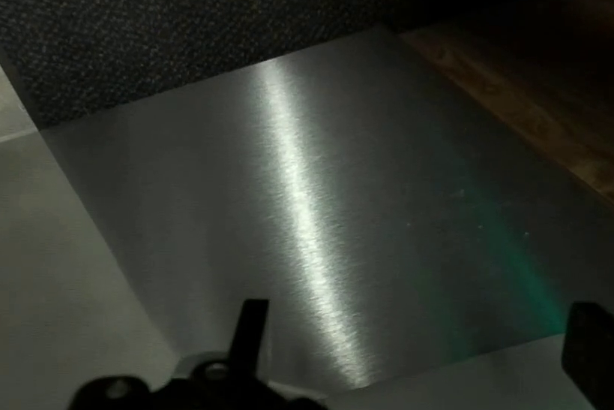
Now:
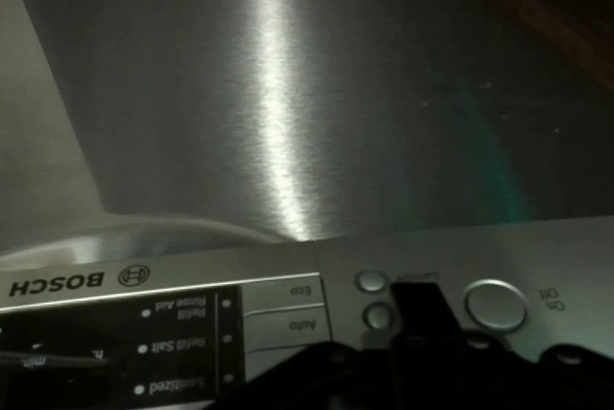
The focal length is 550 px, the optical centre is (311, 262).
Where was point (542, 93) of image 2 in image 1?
[512, 193]
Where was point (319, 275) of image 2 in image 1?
out of view
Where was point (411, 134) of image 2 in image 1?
[399, 259]
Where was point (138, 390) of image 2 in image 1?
out of view
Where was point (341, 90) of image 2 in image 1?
[334, 220]
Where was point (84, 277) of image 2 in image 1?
out of view
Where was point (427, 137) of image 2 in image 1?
[413, 260]
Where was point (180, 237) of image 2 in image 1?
hidden
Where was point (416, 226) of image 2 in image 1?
[412, 359]
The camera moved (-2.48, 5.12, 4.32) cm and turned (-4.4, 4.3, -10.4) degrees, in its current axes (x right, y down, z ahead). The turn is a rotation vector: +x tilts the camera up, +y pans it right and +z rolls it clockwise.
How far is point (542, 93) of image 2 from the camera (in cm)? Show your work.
Same point in image 1: (512, 193)
Lens distortion: small
Without the rotation = (512, 193) rotated by (4.4, -4.3, 10.4) degrees = (481, 185)
Shift in y = 185 - 93 = 92 px
Pixels from centre = 185 - 262 = -77 px
Depth = (focal length · move down - pixels from centre · move ahead) / shift = (550 · 5.12 - (-77) · 4.32) / 92 = (2816 - (-332.64)) / 92 = 3148.64 / 92 = 34.2 cm
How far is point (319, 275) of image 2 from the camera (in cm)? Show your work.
Same point in image 1: out of view, so can't triangulate
Depth ≈ 20.5 cm
